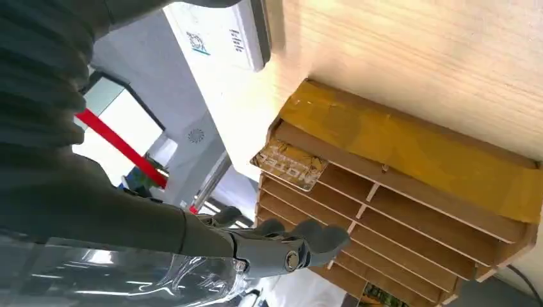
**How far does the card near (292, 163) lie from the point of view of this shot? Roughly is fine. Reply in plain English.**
The camera is separated from the card near (292, 163) by 9 inches.

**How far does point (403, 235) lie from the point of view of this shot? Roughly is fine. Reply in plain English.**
The camera is separated from point (403, 235) by 10 inches.

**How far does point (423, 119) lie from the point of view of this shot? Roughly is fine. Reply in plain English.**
The camera is separated from point (423, 119) by 9 inches.

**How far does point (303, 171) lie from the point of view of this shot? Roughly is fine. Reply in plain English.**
The camera is separated from point (303, 171) by 9 inches.

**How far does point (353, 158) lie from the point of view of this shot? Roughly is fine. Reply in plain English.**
The camera is separated from point (353, 158) by 9 inches.

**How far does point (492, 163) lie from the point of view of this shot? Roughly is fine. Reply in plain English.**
The camera is separated from point (492, 163) by 8 inches.

